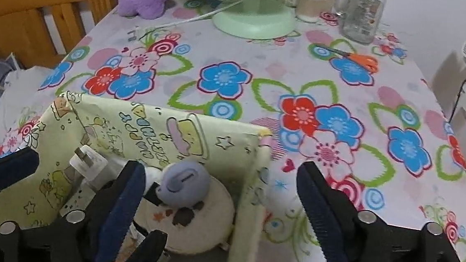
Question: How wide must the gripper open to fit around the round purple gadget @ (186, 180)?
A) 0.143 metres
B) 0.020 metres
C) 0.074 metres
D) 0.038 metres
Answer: D)

